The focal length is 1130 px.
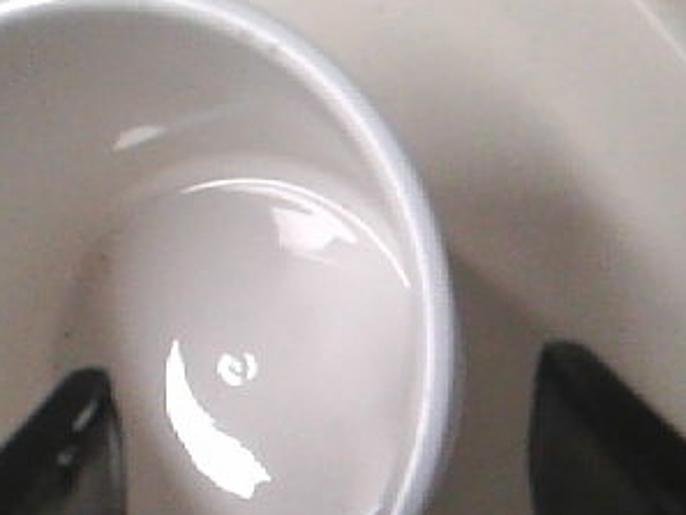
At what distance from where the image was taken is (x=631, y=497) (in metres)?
0.087

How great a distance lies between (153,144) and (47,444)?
0.361 feet

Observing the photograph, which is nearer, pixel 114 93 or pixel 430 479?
pixel 430 479

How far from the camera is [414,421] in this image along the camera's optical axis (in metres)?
0.134

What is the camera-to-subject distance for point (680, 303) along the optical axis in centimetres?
21.3

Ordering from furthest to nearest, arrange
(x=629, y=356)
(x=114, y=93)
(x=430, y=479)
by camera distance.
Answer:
(x=629, y=356) → (x=114, y=93) → (x=430, y=479)

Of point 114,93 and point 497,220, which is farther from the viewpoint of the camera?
point 497,220

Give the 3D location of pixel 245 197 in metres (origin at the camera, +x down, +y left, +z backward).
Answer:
(-0.012, 0.019, -0.228)

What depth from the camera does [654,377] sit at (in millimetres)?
212

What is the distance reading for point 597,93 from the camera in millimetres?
220

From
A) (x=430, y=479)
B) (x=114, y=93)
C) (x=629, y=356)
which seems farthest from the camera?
(x=629, y=356)

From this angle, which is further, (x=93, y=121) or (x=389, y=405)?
(x=389, y=405)

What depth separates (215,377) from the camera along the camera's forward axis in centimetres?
22.1

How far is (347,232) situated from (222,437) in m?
0.046

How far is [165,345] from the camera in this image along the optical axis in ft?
0.731

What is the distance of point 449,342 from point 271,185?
0.099m

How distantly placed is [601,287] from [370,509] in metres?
0.059

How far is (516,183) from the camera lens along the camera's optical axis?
0.724ft

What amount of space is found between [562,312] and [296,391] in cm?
5.2

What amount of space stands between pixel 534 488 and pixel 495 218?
4.24 inches

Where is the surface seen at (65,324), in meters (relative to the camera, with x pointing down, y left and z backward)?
(0.013, 0.054, -0.225)

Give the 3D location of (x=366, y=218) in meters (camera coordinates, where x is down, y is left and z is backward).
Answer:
(-0.008, -0.005, -0.223)

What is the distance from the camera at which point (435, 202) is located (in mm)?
223
